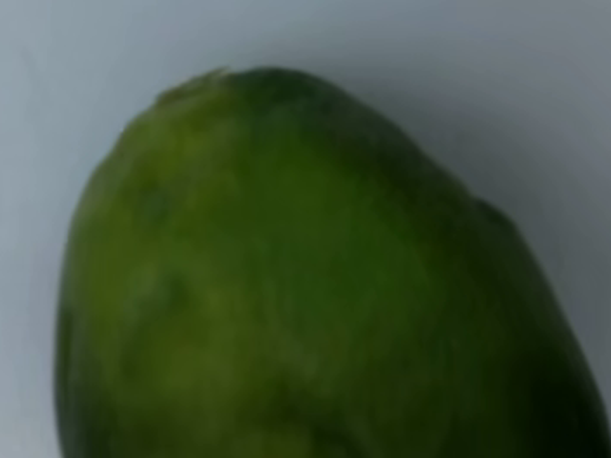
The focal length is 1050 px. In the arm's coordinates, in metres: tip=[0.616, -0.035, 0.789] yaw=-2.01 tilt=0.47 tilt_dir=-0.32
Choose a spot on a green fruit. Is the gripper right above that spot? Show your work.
Green fruit: pixel (309, 333)
Where the gripper would land: (260, 369)
Error right in the image ≈ 0.005 m
Error up in the image ≈ 0.006 m
Image right, in the arm's axes = (cos(yaw), sin(yaw)) = (cos(-2.01), sin(-2.01)) = (-0.425, -0.905)
Image up, in the arm's axes = (-sin(yaw), cos(yaw)) = (0.905, -0.425)
Move = error right · image right + error up · image up = 0.005 · (-0.425, -0.905) + 0.006 · (0.905, -0.425) = (0.003, -0.007) m
New position = tip + move = (0.616, -0.035) + (0.003, -0.007) = (0.619, -0.042) m
Distance to move = √(0.003² + (-0.007)²) = 0.008 m
Lined up (within 0.02 m)? 0.008 < 0.02, so yes
